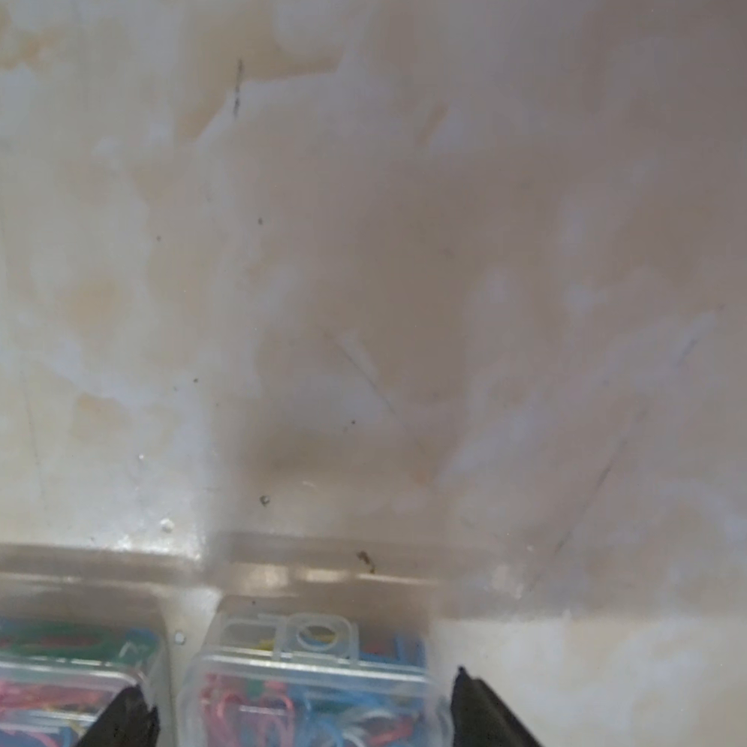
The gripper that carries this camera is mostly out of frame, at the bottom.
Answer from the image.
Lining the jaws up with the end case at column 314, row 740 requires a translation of 0.002 metres right and 0.006 metres down.
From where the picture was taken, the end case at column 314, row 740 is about 0.097 metres away.
